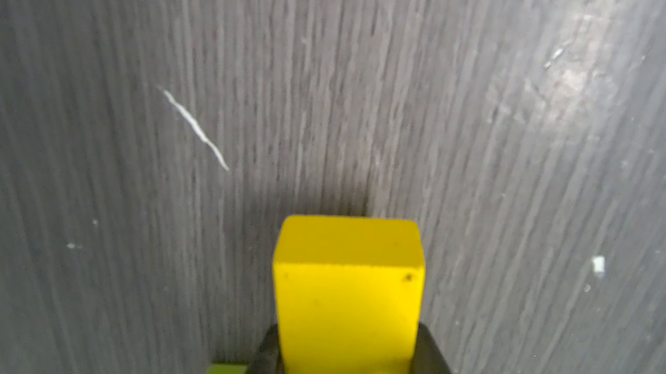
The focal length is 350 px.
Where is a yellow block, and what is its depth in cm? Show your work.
Pixel: (347, 263)
Edge pixels: (279, 328), (416, 334)
Size in the image = √((416 − 279)² + (334 − 328)²) = 137 px
True size ≈ 2.8 cm
Distance = focal length × true size ÷ size in the image = 350 × 2.8 ÷ 137 = 7.2 cm
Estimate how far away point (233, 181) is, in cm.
9.2
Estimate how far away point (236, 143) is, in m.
0.09
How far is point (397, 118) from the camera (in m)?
0.08
